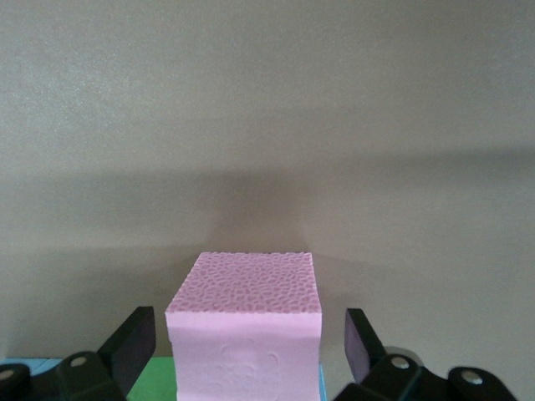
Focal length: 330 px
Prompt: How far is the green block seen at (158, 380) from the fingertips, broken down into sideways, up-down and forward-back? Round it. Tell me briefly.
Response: Estimate: 2 inches left, 1 inch down and 0 inches forward.

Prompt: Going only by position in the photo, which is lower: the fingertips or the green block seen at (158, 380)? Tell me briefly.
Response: In the photo, the green block seen at (158, 380) appears lower than the fingertips.

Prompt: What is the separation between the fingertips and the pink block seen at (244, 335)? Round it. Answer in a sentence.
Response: The pink block seen at (244, 335) is 2 inches away.

